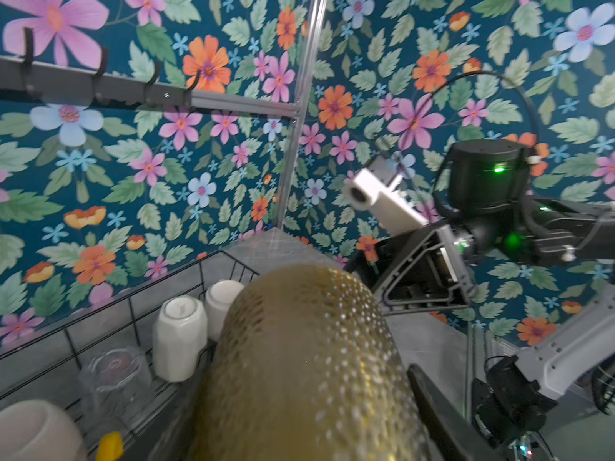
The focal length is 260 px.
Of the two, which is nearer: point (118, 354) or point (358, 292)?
point (358, 292)

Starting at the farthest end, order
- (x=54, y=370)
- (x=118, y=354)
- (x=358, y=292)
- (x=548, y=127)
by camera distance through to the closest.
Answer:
(x=548, y=127) → (x=54, y=370) → (x=118, y=354) → (x=358, y=292)

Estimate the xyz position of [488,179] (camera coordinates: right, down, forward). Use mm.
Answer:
(176, -47, 245)

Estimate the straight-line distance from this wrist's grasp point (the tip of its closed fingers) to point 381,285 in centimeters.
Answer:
12.6

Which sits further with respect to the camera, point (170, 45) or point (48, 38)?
point (170, 45)

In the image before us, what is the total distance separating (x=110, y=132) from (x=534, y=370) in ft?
2.651

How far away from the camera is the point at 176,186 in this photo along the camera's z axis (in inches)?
24.11

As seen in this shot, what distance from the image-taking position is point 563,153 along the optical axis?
0.577m

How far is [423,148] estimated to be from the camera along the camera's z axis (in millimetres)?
714

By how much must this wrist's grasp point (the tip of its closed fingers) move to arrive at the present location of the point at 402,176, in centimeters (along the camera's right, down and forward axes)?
(10.1, -10.6, 18.3)

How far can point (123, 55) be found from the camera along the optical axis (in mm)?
434

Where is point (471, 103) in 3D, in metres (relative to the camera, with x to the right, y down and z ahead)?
(0.414, -0.300, 0.639)

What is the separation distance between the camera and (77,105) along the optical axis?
1.372 ft

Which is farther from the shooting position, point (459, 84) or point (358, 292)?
point (459, 84)

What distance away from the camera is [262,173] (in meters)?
0.859

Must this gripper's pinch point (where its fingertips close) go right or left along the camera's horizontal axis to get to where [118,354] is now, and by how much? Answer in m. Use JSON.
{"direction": "left", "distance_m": 0.254}

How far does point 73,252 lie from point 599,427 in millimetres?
1146

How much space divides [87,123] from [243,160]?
0.372 m

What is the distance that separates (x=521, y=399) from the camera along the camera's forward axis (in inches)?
15.90

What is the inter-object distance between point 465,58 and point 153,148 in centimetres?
74.9

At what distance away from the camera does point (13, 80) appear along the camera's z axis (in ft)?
1.090

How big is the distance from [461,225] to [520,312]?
2.078ft

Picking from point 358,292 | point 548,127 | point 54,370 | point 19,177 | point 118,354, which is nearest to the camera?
point 358,292

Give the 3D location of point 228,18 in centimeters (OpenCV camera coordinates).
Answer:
(-16.9, -42.7, 56.2)

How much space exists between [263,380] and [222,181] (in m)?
0.718

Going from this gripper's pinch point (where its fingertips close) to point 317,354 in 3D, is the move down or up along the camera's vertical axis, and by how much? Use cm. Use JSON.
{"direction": "up", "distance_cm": 2.0}

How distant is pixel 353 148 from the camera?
821 mm
